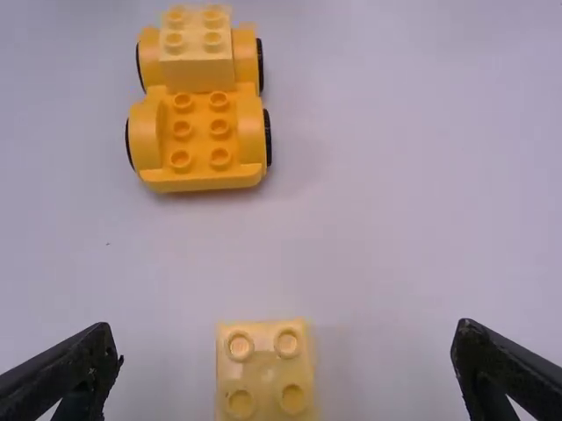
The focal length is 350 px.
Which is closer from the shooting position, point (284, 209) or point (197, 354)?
point (197, 354)

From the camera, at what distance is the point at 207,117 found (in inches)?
6.06

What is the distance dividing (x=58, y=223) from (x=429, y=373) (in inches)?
6.53

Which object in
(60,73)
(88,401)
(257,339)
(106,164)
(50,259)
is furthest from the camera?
(60,73)

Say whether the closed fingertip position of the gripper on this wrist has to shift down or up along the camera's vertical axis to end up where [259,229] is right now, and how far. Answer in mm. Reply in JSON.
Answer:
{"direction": "up", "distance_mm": 28}

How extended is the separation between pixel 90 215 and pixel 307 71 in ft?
0.455

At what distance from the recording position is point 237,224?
15.4cm

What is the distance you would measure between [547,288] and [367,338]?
84 millimetres

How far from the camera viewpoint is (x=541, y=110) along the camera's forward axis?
0.195m

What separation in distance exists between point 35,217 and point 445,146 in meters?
0.200

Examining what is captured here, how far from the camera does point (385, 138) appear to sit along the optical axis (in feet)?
0.591

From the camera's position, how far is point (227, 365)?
111mm

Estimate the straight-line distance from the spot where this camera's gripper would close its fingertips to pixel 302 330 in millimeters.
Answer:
25

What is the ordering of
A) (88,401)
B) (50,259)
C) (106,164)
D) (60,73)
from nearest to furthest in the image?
1. (88,401)
2. (50,259)
3. (106,164)
4. (60,73)

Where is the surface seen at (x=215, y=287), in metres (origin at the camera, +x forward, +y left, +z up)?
(0.141, 0.027, -0.030)

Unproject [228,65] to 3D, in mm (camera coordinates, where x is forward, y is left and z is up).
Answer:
(150, 23, 65)

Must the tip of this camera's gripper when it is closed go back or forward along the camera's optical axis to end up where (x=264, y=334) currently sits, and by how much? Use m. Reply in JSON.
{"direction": "forward", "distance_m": 0.022}

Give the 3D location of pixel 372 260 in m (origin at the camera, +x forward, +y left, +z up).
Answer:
(0.150, -0.039, -0.020)

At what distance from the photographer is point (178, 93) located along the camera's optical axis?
0.155 m

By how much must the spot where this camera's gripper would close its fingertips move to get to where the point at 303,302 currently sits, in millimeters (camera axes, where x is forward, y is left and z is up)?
(45, -8, -1)

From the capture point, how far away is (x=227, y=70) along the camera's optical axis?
5.98 inches

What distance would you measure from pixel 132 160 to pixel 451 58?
195mm

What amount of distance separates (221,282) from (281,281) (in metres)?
0.025

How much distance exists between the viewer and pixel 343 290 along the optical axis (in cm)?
14.3

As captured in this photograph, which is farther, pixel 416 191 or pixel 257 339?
pixel 416 191

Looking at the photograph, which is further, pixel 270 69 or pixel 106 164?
pixel 270 69

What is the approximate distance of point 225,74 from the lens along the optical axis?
0.154 m
